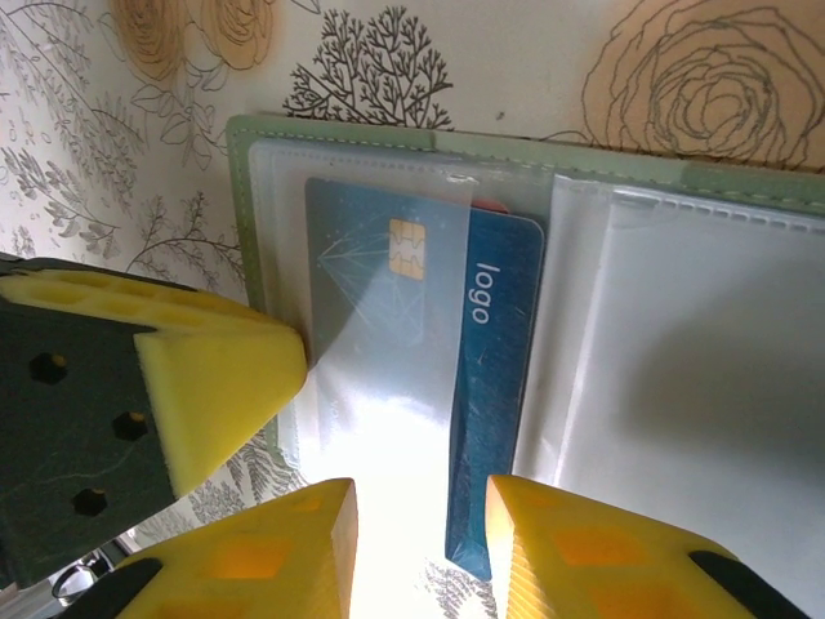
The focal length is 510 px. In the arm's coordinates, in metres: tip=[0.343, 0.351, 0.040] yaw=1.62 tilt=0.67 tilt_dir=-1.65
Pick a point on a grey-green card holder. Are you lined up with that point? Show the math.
Grey-green card holder: pixel (516, 151)
Going straight down, the gripper lands at: (484, 443)
Gap right in the picture ≈ 0.004 m
Gap up in the picture ≈ 0.061 m
Picture right, in the arm's axes = (cos(yaw), sin(yaw)) = (cos(1.62), sin(1.62)) = (-0.049, 0.999)
Picture up, in the arm's axes = (-sin(yaw), cos(yaw)) = (-0.999, -0.049)
Move = gap right * picture right + gap up * picture up = 0.004 * (-0.049, 0.999) + 0.061 * (-0.999, -0.049) = (-0.061, 0.001) m
Target = tip + move = (0.343, 0.351) + (-0.061, 0.001) = (0.282, 0.352) m
Length of the move = sqrt((-0.061)^2 + 0.001^2) = 0.061 m
Lined up (within 0.02 m)? 0.061 >= 0.02, so no
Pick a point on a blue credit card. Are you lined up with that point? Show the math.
Blue credit card: pixel (496, 361)
Going straight down, the gripper lands at: (484, 443)
Gap right in the picture ≈ 0.002 m
Gap up in the picture ≈ 0.021 m
Picture right, in the arm's axes = (cos(yaw), sin(yaw)) = (cos(1.62), sin(1.62)) = (-0.049, 0.999)
Picture up, in the arm's axes = (-sin(yaw), cos(yaw)) = (-0.999, -0.049)
Move = gap right * picture right + gap up * picture up = 0.002 * (-0.049, 0.999) + 0.021 * (-0.999, -0.049) = (-0.021, 0.001) m
Target = tip + move = (0.343, 0.351) + (-0.021, 0.001) = (0.322, 0.352) m
Length of the move = sqrt((-0.021)^2 + 0.001^2) = 0.021 m
Lined up (within 0.02 m)? 0.021 >= 0.02, so no
